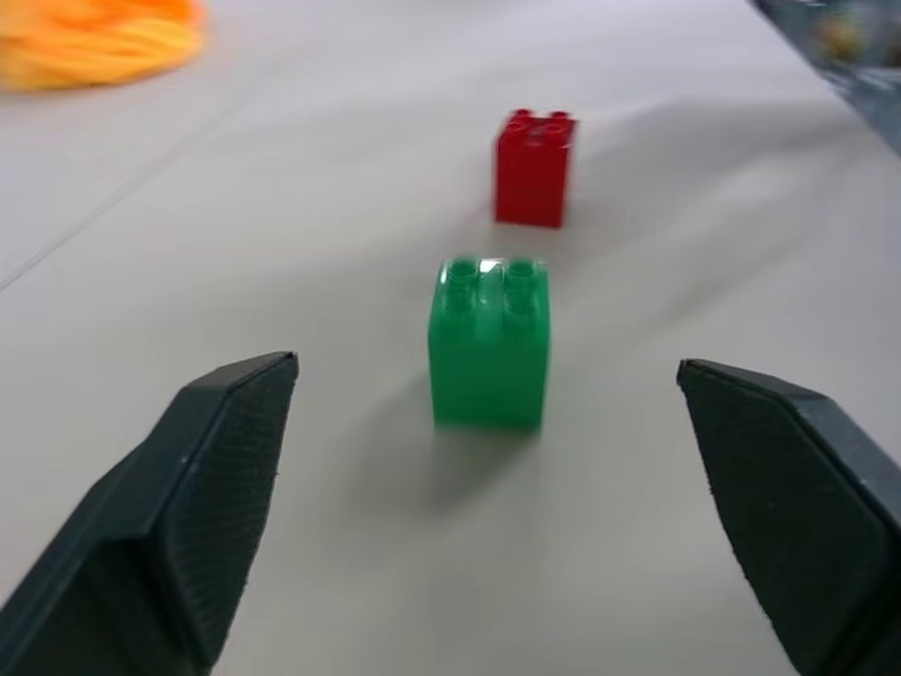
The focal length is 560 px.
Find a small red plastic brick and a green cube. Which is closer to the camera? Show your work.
Small red plastic brick: pixel (532, 144), depth ≈ 24.7 cm
Green cube: pixel (489, 324), depth ≈ 15.0 cm
Compare the depths: 15.0 < 24.7
Closer to the camera: green cube
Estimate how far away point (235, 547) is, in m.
0.073
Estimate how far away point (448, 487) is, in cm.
15.4
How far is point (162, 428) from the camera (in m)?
0.068
